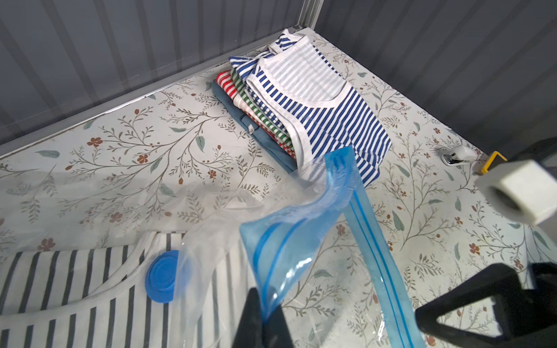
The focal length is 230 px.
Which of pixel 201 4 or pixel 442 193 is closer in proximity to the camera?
pixel 201 4

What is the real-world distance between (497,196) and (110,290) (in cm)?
35.4

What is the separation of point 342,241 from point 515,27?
1.631 feet

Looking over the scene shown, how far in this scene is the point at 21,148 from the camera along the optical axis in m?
0.29

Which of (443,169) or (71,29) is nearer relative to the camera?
(71,29)

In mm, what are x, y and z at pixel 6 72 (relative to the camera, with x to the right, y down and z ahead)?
(-349, -122, 265)

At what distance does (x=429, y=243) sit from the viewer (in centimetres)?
38.9

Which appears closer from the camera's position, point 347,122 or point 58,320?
point 58,320

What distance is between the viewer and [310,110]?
1.272ft

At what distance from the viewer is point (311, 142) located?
348 millimetres

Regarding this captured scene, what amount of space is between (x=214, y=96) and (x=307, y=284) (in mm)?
342

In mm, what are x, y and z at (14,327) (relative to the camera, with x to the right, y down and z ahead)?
(-259, 140, 208)

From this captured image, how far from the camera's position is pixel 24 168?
0.920ft

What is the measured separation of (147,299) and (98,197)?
0.14 meters

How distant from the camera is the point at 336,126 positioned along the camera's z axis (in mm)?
389

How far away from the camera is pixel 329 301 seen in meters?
0.30

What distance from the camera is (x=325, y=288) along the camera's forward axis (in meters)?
0.31

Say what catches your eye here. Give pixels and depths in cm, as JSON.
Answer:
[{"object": "round blue valve cap", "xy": [162, 276], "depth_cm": 25.1}]
